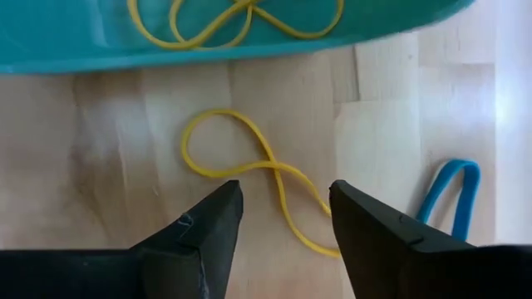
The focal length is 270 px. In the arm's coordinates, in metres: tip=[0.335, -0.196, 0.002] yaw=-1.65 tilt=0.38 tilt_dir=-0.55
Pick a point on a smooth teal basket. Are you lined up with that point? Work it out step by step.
Smooth teal basket: at (65, 36)
Spot straight below the gripper: (286, 190)
Error right in the picture ≈ -0.081 m
Error up in the picture ≈ 0.058 m
Picture right, in the arm's axes = (cos(yaw), sin(yaw)) = (cos(-1.65), sin(-1.65)) = (-0.079, -0.997)
Picture up, in the arm's axes = (-sin(yaw), cos(yaw)) = (0.997, -0.079)
Move = error right × picture right + error up × picture up = -0.081 × (-0.079, -0.997) + 0.058 × (0.997, -0.079) = (0.064, 0.076) m
New position = tip + move = (0.335, -0.196) + (0.064, 0.076) = (0.399, -0.120) m
Length of the move = √(0.064² + 0.076²) = 0.099 m
Lined up (within 0.02 m)? 0.099 ≥ 0.02, so no
